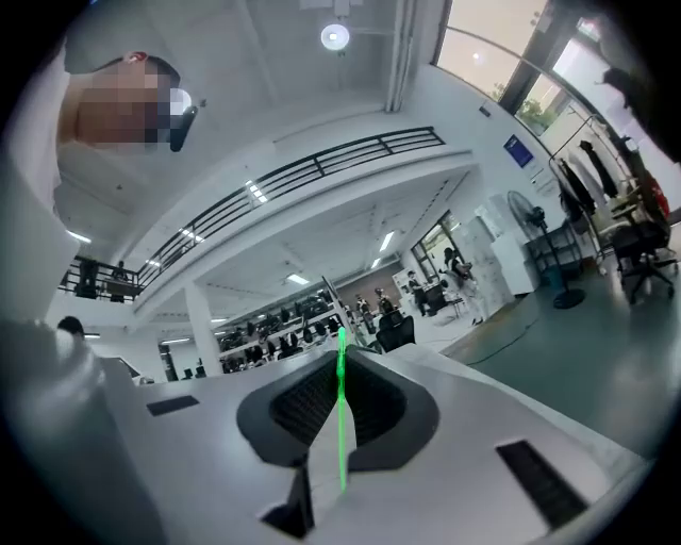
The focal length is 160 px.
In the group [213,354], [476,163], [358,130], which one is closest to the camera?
[213,354]

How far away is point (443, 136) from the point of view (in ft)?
7.98

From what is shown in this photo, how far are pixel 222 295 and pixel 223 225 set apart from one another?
77.76 inches

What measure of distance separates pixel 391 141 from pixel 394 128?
65.5 centimetres

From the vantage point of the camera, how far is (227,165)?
9.237ft

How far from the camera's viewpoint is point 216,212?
249.1 centimetres

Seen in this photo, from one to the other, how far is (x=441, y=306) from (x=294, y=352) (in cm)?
349.1

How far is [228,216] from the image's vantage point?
243.4cm

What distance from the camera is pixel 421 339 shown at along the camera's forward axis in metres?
3.29

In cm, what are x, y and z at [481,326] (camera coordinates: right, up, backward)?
(231.9, -90.6, -211.4)

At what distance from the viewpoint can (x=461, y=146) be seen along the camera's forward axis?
6.939 ft

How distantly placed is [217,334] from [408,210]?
4.66 m

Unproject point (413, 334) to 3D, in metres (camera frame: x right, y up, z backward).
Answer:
(0.886, -0.785, -1.839)

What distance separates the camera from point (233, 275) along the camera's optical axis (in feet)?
10.00

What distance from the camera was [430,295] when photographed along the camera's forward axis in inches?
145.24

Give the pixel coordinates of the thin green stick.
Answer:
(342, 415)

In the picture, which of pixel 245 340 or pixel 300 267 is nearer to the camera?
pixel 245 340

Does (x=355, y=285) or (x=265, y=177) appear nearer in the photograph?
(x=265, y=177)
